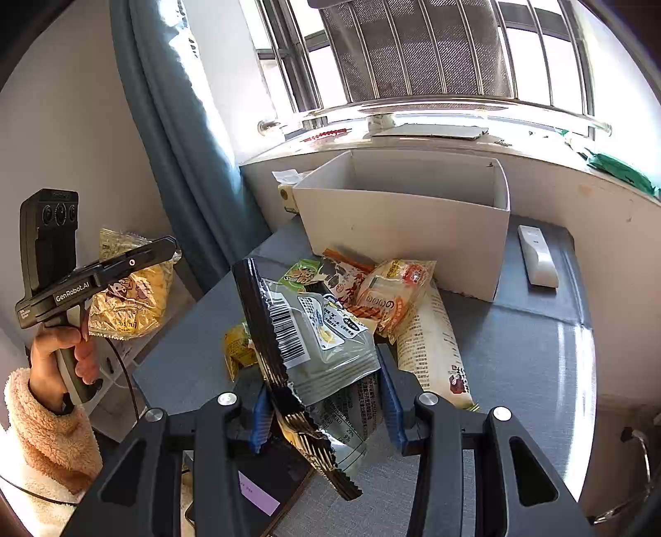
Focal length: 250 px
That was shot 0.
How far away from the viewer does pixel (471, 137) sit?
15.8 in

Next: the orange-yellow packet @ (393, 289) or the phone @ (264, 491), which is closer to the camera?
the phone

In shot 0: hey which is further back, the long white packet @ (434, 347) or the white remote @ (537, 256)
the white remote

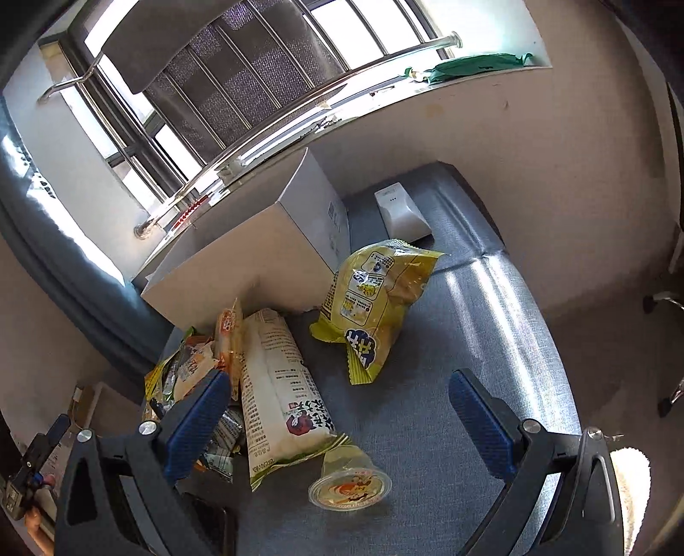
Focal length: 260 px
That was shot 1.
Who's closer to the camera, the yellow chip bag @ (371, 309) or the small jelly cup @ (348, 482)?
the small jelly cup

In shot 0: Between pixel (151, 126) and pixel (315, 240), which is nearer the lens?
pixel (315, 240)

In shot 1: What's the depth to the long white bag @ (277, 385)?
7.2 in

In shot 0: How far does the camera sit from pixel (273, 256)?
17.5 in

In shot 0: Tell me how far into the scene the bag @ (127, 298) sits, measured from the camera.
6.8 in

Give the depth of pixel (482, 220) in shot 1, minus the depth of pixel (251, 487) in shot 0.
3.1 in

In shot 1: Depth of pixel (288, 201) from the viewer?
7.9 in

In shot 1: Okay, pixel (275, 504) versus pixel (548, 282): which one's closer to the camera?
pixel (275, 504)

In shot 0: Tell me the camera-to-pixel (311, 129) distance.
40.7 in

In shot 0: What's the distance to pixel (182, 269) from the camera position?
38.5 in

